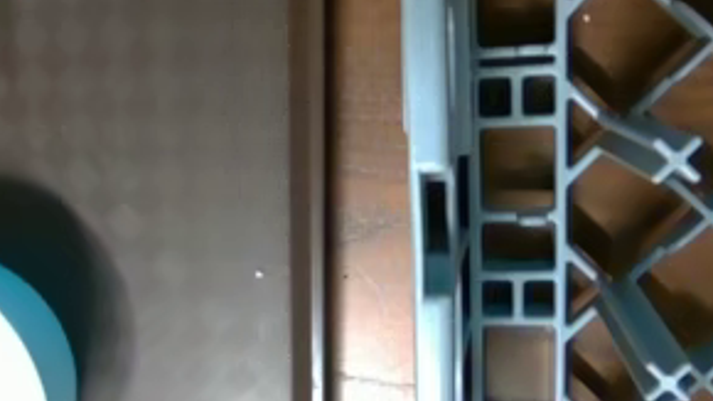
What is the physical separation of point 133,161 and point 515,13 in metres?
0.145

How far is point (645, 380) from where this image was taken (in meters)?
0.198

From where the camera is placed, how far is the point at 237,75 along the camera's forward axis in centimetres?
28.6

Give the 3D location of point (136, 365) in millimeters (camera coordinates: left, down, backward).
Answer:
(88, 66, -310)

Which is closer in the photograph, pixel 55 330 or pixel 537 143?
pixel 537 143

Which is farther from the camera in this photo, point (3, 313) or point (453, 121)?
point (3, 313)

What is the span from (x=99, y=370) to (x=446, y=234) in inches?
7.19

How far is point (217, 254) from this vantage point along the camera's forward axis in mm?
298

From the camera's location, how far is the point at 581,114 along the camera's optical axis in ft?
0.874

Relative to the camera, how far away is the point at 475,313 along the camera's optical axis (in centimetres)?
27.0

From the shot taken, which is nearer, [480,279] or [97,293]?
[480,279]

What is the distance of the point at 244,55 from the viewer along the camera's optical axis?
28.5 centimetres

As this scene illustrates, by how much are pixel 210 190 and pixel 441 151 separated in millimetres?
133

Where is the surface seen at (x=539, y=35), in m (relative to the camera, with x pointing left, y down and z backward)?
(-0.058, -0.052, -0.265)

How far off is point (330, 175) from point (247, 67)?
0.160 ft

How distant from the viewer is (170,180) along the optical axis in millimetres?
296

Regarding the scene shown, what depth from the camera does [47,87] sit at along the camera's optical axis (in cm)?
29.7

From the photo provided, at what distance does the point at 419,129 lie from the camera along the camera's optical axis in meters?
0.183

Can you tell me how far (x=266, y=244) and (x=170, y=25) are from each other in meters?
0.086

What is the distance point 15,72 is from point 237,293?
0.119m

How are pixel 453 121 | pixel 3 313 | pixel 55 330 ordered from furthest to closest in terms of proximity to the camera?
1. pixel 55 330
2. pixel 3 313
3. pixel 453 121

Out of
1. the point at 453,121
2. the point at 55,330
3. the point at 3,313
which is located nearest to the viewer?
the point at 453,121

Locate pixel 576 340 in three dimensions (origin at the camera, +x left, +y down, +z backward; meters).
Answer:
(-0.076, 0.049, -0.282)
